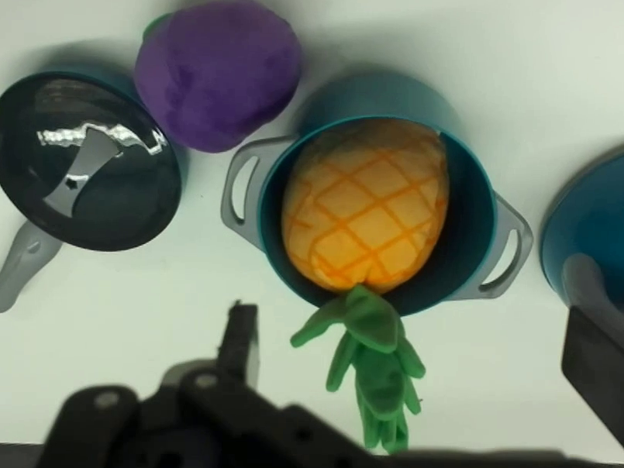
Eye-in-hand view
### quick check: the purple toy at pixel column 219, row 71 or the lidded pan at pixel column 87, row 171 closer to cam?
the purple toy

### From where this photo was taken, how far away is the blue pot at pixel column 382, row 94? (in cm)
27.3 centimeters

### Verify: the surface at column 419, row 235 has smaller depth from the camera than the surface at column 451, row 63.
yes

### Distance between the purple toy at pixel column 219, row 71 and the plushie at pixel column 370, row 204 please
(in cm)
9.2 centimeters

### How far is the surface at column 560, row 112 from me, looking through this camera? (in cm)
32.1 centimeters

### What is the depth value of the plushie at pixel column 370, row 204? (in cm)
24.8 centimeters

### What is the direct line distance between the blue pot at pixel column 382, row 94 and the surface at column 560, row 112? (in cm)
11.5 centimeters

### Give the depth of the surface at column 6, row 304 relative to the camera. (in cm)
39.4 centimeters

